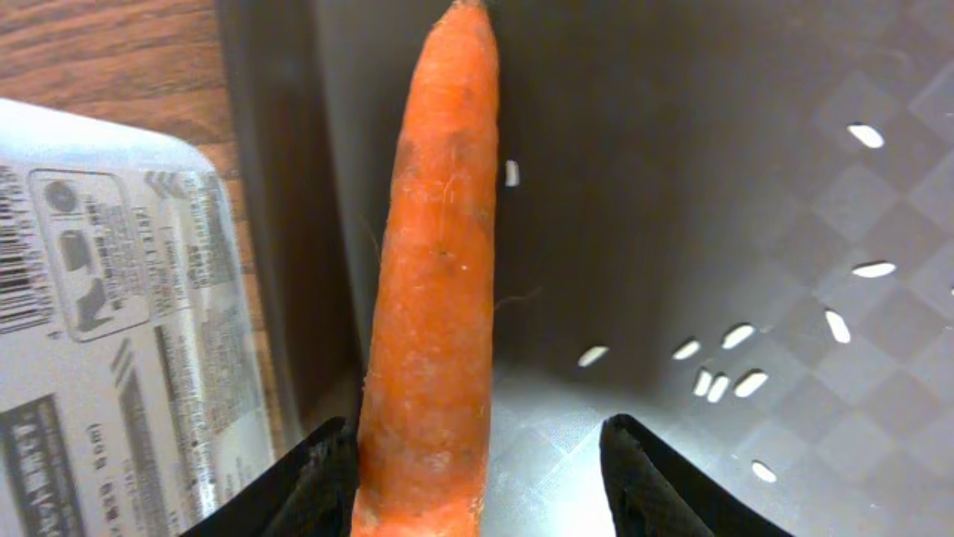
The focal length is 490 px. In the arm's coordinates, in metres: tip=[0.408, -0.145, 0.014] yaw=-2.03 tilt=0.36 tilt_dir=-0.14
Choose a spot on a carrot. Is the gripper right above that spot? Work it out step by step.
Carrot: at (425, 409)
Going straight down, the gripper lands at: (475, 440)
Gap right in the image ≈ -0.008 m
Gap up in the image ≈ 0.009 m
Image right, in the arm's axes = (cos(yaw), sin(yaw)) = (cos(-2.03), sin(-2.03)) = (-0.443, -0.896)
Image up, in the arm's axes = (-sin(yaw), cos(yaw)) = (0.896, -0.443)
Move = gap right * image right + gap up * image up = -0.008 * (-0.443, -0.896) + 0.009 * (0.896, -0.443) = (0.012, 0.003) m
New position = tip + move = (0.408, -0.145) + (0.012, 0.003) = (0.420, -0.142) m
Length of the move = sqrt(0.012^2 + 0.003^2) = 0.012 m
Lined up (within 0.02 m)? 0.012 < 0.02, so yes
